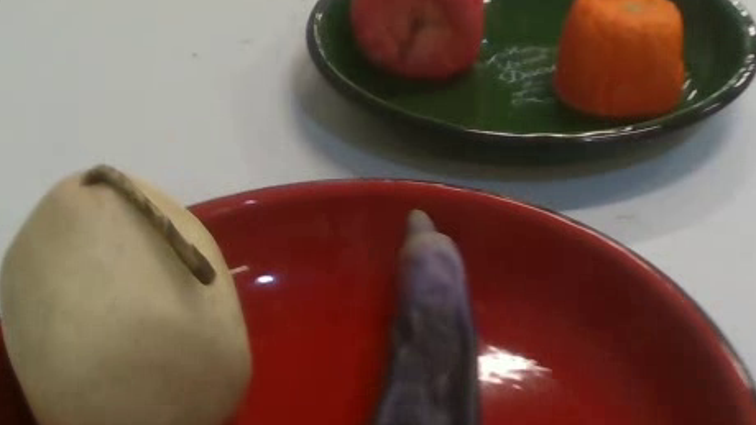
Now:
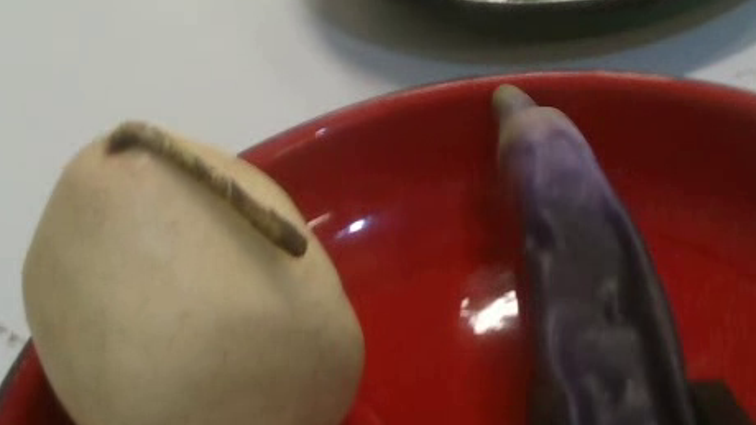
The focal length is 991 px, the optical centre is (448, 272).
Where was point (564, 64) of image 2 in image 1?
[485, 183]
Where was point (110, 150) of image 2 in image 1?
[86, 181]
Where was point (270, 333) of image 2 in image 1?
[174, 336]
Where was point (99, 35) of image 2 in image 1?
[116, 88]
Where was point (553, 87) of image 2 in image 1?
[455, 198]
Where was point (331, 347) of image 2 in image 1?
[220, 355]
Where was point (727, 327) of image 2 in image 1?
[543, 407]
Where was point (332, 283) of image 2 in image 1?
[234, 310]
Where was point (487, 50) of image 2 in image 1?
[427, 159]
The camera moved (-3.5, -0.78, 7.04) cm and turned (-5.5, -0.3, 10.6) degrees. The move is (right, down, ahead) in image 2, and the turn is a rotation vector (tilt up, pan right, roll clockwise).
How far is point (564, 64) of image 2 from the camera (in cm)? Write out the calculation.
Same point in image 1: (485, 183)
Lens distortion: small
Without the rotation = (485, 183) rotated by (5.5, 0.3, -10.6) degrees = (465, 81)
Shift in x = 465 - 564 = -99 px
Pixels from centre = 465 - 448 = 17 px
Depth = (focal length * move right - pixels from centre * move ahead) / shift = (991 * (-3.5) - 17 * 7.04) / (-99) = (-3468.5 - 119.68) / (-99) = -3588.18 / (-99) = 36.2 cm
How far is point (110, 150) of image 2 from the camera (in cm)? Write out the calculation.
Same point in image 1: (86, 181)
Lens distortion: small
Without the rotation = (86, 181) rotated by (5.5, 0.3, -10.6) degrees = (69, 153)
Shift in x = 69 - 110 = -41 px
Pixels from centre = 69 - 448 = -379 px
Depth = (focal length * move right - pixels from centre * move ahead) / shift = (991 * (-3.5) - (-379) * 7.04) / (-41) = (-3468.5 - (-2668.16)) / (-41) = -800.34 / (-41) = 19.5 cm
